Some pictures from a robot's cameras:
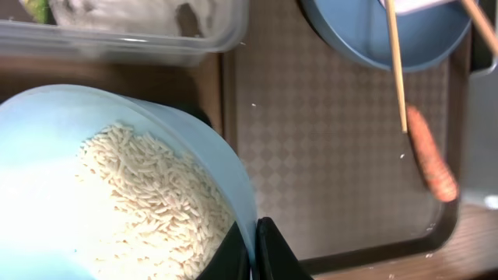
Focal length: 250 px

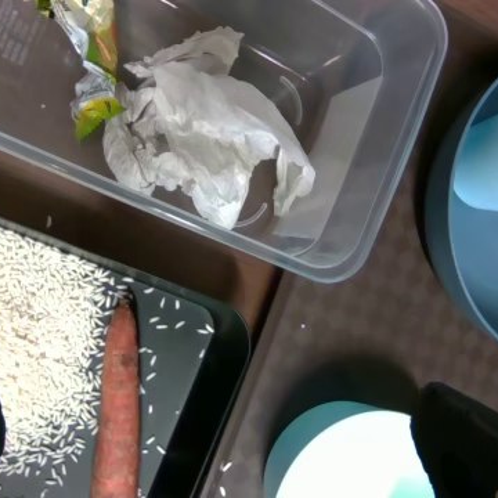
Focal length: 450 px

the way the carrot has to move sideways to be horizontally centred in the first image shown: left.
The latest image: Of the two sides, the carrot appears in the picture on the left.
